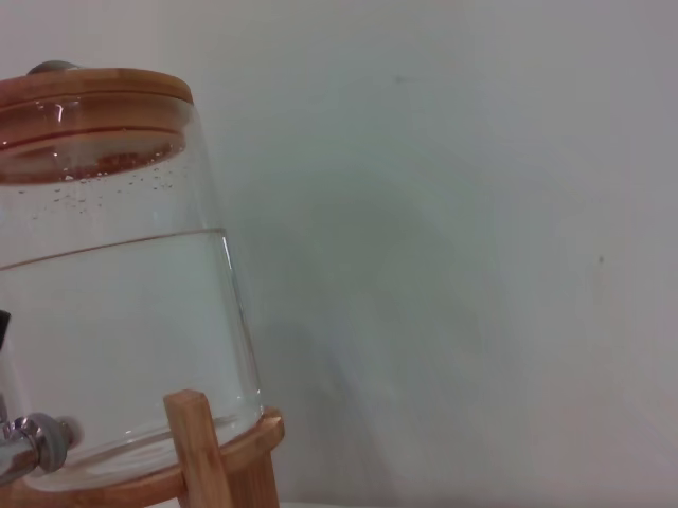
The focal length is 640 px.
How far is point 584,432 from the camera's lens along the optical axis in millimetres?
415

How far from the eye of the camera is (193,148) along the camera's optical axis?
405 mm

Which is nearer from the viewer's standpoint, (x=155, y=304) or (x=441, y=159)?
(x=155, y=304)

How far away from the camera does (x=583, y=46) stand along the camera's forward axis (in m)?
0.381

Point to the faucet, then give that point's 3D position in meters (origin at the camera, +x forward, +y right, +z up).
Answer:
(33,445), at (0.338, -0.163, -0.098)

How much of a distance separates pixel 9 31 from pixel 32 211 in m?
0.419

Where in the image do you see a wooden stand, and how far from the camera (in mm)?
(207,451), 323 mm

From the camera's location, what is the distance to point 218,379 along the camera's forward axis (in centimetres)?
37.2

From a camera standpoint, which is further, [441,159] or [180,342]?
[441,159]

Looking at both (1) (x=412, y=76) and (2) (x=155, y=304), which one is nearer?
(2) (x=155, y=304)

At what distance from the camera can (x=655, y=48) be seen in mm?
362

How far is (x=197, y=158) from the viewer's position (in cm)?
40.6

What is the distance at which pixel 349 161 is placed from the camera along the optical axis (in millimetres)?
475

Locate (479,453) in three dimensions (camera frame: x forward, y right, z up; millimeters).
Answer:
(456, 94, -139)

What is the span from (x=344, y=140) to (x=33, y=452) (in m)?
0.284

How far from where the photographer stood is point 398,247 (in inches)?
18.26

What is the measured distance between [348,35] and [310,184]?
0.112m

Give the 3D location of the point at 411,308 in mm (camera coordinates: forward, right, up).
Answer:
(466, 48, -38)

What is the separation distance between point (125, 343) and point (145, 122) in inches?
4.96
